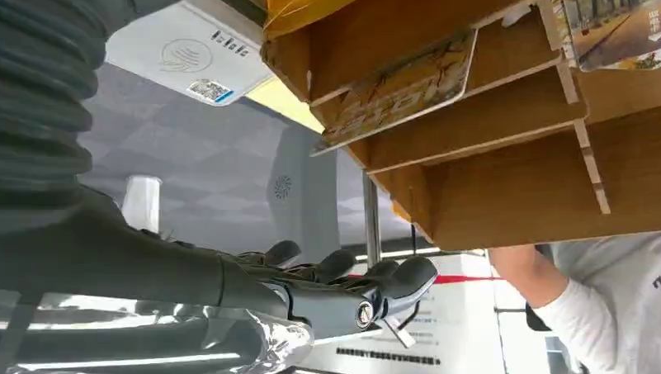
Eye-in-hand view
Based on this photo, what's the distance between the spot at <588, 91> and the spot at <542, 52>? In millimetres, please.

80 mm

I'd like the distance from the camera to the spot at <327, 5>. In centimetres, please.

13.8 cm

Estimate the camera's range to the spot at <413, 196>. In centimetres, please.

23.2 cm

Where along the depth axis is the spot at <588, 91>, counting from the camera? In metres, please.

0.179 m

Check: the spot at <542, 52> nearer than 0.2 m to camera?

yes

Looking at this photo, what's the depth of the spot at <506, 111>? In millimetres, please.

151 mm

